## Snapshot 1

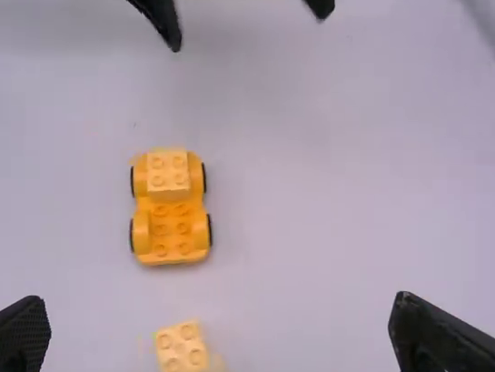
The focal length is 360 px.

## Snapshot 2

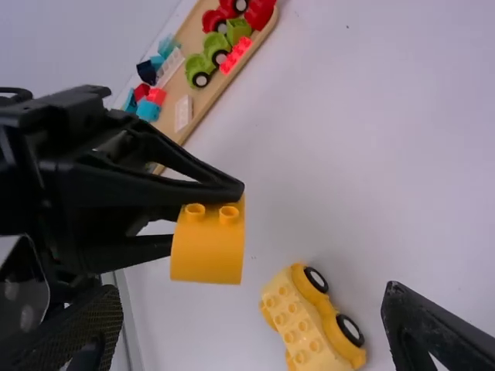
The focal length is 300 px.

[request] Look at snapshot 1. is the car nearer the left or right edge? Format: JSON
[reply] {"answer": "left"}
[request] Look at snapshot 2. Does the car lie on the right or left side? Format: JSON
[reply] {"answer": "right"}
